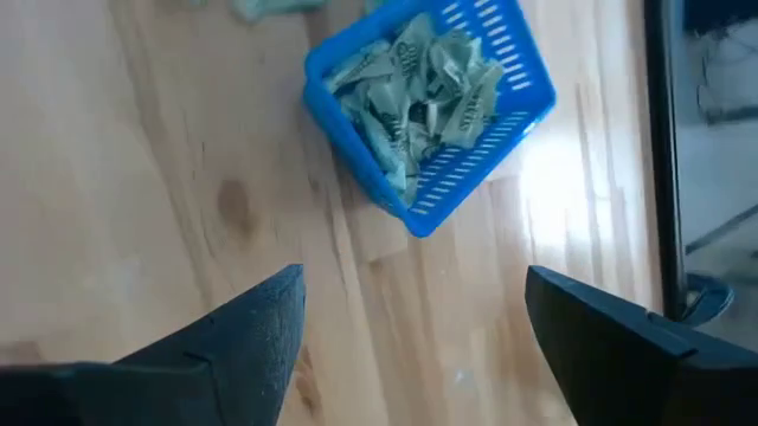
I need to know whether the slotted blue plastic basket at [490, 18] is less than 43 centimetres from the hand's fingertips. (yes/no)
Yes.
